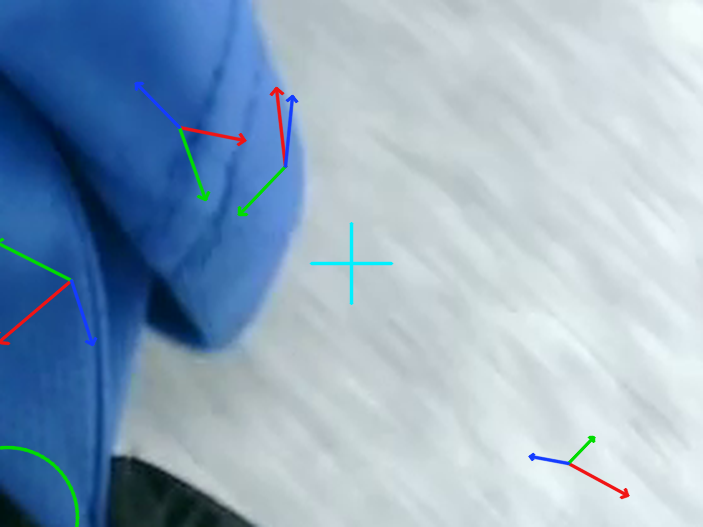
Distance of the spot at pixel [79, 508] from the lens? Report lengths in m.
around 0.114 meters
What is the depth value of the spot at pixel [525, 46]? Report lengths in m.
around 0.181 meters
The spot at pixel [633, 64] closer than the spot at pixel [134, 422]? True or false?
false
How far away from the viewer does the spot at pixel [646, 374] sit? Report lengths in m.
around 0.184 meters
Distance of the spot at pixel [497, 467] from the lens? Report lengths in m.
around 0.171 meters
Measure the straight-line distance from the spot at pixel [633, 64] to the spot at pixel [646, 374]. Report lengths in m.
around 0.048 meters
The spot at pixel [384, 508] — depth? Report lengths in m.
around 0.163 meters
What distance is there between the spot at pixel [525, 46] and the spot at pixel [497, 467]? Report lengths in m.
around 0.064 meters
